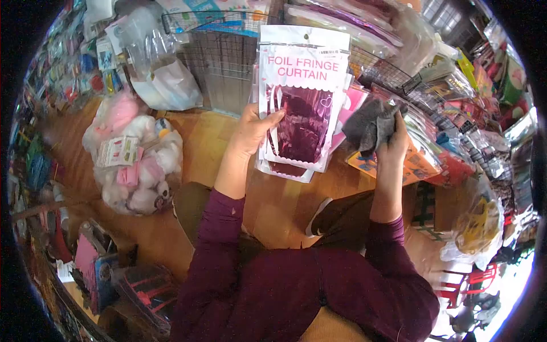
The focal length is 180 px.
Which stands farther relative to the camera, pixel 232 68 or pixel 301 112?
pixel 232 68

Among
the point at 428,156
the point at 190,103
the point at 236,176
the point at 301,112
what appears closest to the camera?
the point at 301,112

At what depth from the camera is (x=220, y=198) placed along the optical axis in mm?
318

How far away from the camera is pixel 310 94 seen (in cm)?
25.0

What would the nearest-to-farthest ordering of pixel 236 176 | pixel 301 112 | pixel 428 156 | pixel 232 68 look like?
pixel 301 112 < pixel 236 176 < pixel 428 156 < pixel 232 68

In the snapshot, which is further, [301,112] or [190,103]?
[190,103]

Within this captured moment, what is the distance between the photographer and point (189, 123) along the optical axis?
910mm

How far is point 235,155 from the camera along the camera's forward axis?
307 millimetres

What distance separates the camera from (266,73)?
0.246 metres

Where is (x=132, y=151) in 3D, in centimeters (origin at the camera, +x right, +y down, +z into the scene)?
(-57.6, -8.8, 52.0)

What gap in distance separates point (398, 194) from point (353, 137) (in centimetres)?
15.3

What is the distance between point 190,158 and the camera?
88.9cm

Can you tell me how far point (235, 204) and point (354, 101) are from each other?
1.323 ft

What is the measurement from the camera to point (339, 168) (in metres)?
0.975

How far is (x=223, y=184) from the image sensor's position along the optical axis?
316mm

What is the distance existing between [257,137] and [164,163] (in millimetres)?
578

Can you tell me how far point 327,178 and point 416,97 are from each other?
65.9 cm

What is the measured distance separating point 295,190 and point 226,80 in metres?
0.623

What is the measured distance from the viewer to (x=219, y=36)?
1.498 feet

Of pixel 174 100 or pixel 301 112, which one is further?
pixel 174 100

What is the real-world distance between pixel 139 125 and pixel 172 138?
0.668ft

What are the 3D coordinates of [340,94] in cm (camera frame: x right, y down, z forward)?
(10.4, -12.9, 24.9)

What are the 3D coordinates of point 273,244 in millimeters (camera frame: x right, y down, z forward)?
(-14, 320, 750)
